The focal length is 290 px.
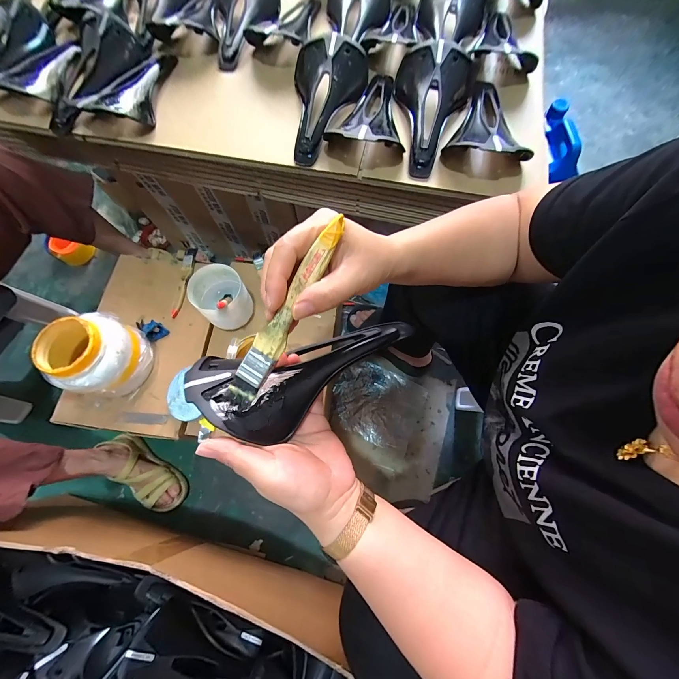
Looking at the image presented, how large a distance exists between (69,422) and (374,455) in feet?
2.057

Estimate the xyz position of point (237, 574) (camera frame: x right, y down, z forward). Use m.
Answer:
(-0.169, 0.387, 0.485)

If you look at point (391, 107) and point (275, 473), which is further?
point (391, 107)

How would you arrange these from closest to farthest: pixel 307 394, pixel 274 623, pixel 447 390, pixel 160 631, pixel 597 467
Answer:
pixel 597 467, pixel 307 394, pixel 274 623, pixel 160 631, pixel 447 390

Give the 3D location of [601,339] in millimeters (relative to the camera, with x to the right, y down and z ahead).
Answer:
(208, 0, 235)

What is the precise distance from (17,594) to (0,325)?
0.524 m

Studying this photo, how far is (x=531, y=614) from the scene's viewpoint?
0.223 meters

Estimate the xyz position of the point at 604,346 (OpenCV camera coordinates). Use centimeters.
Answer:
(20.9, 0.5, 23.2)

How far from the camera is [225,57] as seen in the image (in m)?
0.553

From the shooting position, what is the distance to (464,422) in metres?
0.751

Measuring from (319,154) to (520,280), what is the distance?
36.8 cm

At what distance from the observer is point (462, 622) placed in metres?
0.216

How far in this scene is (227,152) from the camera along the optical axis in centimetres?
60.7

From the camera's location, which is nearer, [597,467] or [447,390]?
[597,467]

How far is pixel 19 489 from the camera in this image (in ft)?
1.522

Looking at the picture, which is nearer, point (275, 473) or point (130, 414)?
point (275, 473)

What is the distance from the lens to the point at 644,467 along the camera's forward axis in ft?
0.652

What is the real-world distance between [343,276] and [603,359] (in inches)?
8.46

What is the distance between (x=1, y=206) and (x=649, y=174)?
0.870 meters

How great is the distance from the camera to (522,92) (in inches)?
21.35

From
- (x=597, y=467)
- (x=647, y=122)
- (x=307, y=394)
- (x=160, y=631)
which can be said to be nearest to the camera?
(x=597, y=467)

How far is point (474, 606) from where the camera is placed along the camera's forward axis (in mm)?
225

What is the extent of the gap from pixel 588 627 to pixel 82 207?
93.2cm
